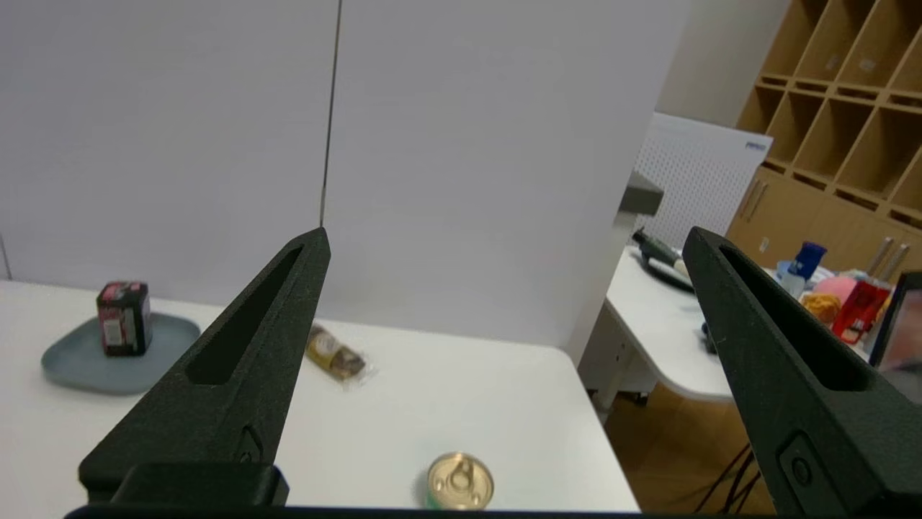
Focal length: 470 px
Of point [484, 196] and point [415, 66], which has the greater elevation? Point [415, 66]
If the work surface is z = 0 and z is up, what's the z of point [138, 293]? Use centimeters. 8.4cm
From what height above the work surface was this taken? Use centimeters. 42.1cm
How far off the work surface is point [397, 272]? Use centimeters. 9.6cm
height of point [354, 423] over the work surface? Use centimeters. 0.0cm
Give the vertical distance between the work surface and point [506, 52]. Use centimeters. 41.0cm
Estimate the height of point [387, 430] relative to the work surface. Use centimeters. 0.0cm
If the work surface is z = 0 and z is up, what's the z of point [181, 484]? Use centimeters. 36.8cm
